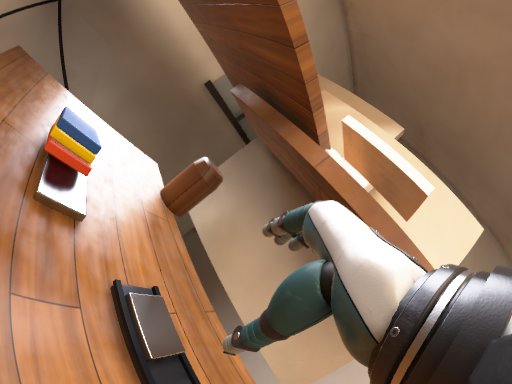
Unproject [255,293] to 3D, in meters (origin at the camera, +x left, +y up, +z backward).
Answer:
(0.002, -0.358, -0.714)

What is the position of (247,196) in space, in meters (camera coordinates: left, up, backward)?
(0.035, -0.019, -0.897)

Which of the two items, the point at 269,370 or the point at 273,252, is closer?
the point at 273,252

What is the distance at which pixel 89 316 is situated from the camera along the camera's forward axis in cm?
22.9

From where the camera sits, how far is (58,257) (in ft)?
0.79

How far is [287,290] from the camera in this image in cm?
9.6

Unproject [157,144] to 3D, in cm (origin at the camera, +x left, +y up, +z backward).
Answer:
(71.3, 34.4, -144.4)

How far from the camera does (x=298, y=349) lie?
0.57 metres

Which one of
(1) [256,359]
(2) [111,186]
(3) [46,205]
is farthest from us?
(1) [256,359]

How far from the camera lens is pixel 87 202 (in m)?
0.39

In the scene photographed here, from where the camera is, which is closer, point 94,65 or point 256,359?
point 94,65

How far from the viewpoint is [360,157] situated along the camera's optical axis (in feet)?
1.66

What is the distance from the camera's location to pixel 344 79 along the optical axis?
1.89m

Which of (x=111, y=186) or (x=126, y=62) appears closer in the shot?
(x=111, y=186)

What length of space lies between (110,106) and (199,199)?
2.997 feet

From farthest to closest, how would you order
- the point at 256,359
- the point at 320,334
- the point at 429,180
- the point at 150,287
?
1. the point at 256,359
2. the point at 429,180
3. the point at 320,334
4. the point at 150,287

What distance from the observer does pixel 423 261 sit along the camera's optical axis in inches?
12.71

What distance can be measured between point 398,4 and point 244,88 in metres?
1.30

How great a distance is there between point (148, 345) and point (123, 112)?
1.34 metres

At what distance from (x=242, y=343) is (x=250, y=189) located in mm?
796

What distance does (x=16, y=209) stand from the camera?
196 millimetres

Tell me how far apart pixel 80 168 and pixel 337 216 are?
0.48 metres

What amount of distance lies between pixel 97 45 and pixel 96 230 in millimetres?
1089
